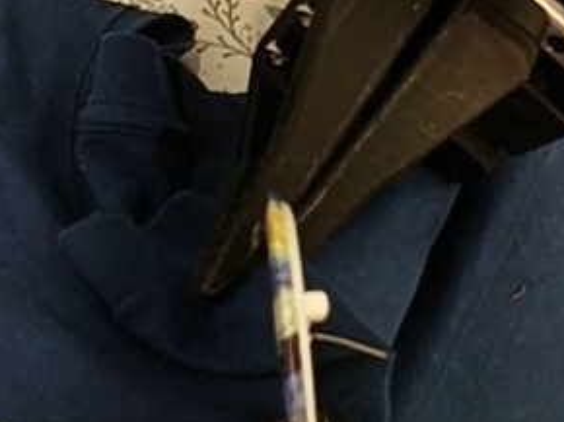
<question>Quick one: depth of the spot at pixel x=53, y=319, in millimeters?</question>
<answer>About 193 millimeters.</answer>
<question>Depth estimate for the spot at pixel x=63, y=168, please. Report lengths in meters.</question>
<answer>It's about 0.216 meters away.</answer>
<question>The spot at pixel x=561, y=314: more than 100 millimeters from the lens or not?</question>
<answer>Yes.</answer>
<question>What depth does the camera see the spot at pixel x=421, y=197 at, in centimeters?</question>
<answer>Around 18.0 centimeters.</answer>
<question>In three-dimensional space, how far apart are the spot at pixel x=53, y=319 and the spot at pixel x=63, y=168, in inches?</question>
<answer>~2.1 inches</answer>
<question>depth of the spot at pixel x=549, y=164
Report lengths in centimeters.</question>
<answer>Somewhere near 24.5 centimeters.</answer>
